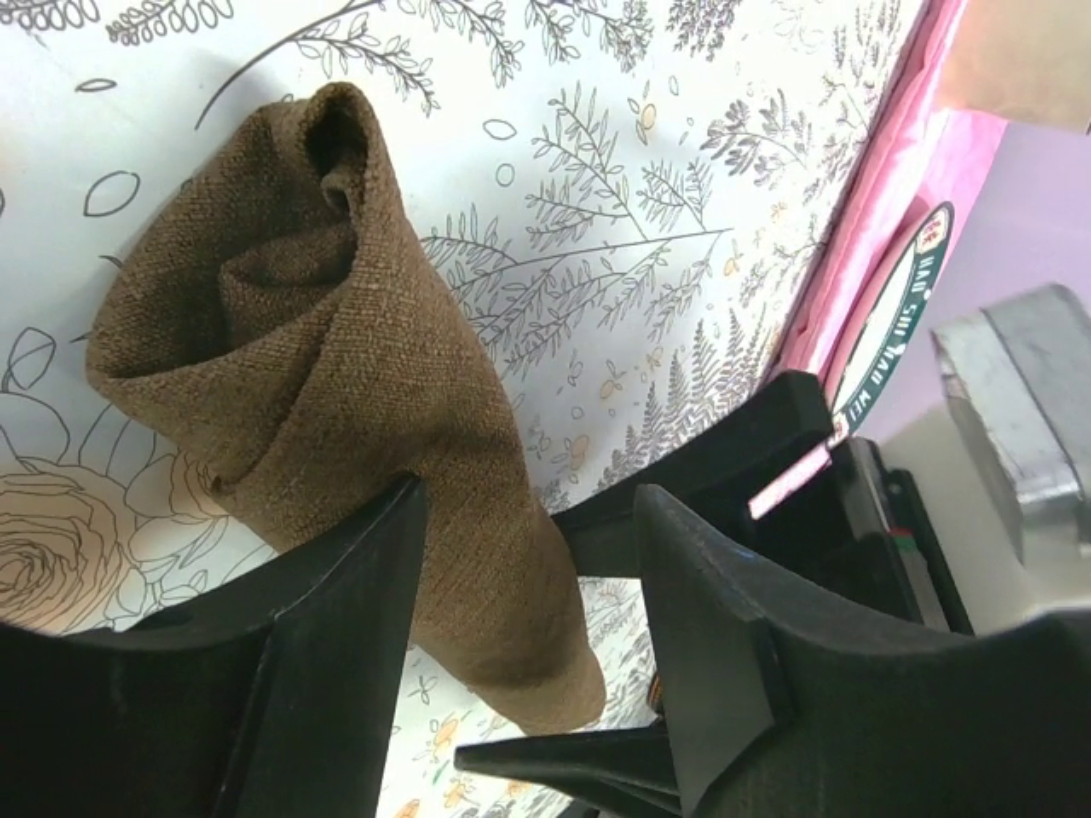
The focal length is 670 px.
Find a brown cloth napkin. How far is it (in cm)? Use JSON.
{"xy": [278, 328], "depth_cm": 11.0}
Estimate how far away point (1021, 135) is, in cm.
61.6
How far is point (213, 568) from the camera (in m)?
0.150
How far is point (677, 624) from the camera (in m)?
0.104
